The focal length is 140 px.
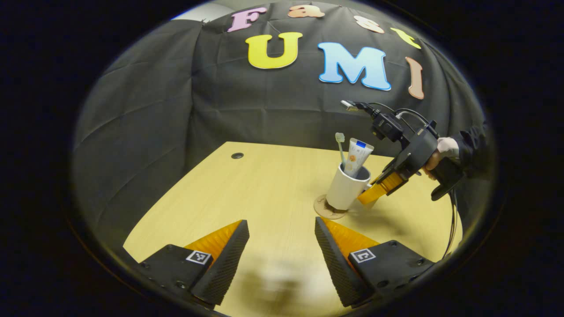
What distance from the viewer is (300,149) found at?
28.23 inches

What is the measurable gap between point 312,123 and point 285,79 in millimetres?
323

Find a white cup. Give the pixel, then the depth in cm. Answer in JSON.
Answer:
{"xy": [344, 190], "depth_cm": 30.3}

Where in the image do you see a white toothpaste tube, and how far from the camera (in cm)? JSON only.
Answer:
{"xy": [358, 156], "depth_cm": 27.3}

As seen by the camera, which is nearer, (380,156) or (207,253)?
(207,253)

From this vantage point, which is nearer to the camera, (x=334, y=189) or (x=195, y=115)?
(x=334, y=189)

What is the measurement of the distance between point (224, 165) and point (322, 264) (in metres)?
0.532

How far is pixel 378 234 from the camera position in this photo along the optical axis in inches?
10.22

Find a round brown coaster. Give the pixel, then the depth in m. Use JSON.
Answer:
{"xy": [327, 210], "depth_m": 0.353}

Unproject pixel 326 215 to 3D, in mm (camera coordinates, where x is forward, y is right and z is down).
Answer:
(340, 120, 160)

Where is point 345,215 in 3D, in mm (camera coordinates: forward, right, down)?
(337, 179, 169)

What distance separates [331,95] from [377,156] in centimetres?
46.9

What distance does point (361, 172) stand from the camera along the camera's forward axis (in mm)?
324

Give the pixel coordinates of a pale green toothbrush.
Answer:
(339,139)

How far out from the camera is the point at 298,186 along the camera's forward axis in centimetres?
45.4

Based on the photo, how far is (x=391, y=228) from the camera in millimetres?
267

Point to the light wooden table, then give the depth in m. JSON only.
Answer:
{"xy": [264, 185], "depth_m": 0.459}

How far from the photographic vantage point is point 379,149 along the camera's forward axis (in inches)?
27.85

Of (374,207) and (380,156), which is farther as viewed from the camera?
(380,156)

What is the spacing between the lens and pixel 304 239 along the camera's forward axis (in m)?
0.278

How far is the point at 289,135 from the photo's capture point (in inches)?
30.92

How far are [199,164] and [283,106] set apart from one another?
0.551 meters
